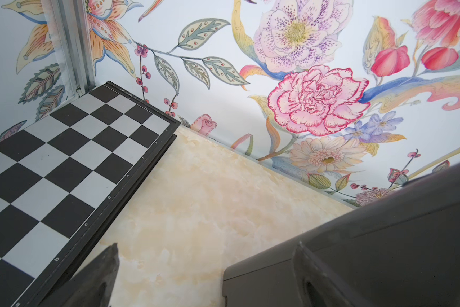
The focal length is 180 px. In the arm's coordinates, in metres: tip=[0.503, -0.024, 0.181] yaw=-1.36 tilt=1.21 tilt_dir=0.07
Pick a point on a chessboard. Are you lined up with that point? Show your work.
Chessboard: at (45, 189)
Going straight down, the gripper lands at: (158, 292)
Offset right in the image: about -0.147 m
Offset up in the image: about 0.083 m
Image right, in the arm's axes = (cos(yaw), sin(yaw)) = (cos(-1.36), sin(-1.36)) = (0.209, -0.978)
Image up, in the arm's axes = (-sin(yaw), cos(yaw)) = (0.978, 0.209)
Move = offset right * image right + offset up * image up = -0.147 * (0.209, -0.978) + 0.083 * (0.978, 0.209) = (0.050, 0.161) m
New position = tip + move = (0.503, -0.024) + (0.050, 0.161) = (0.553, 0.137) m
Length of the move = sqrt(0.050^2 + 0.161^2) = 0.169 m
Lined up (within 0.02 m)? 0.169 >= 0.02, so no
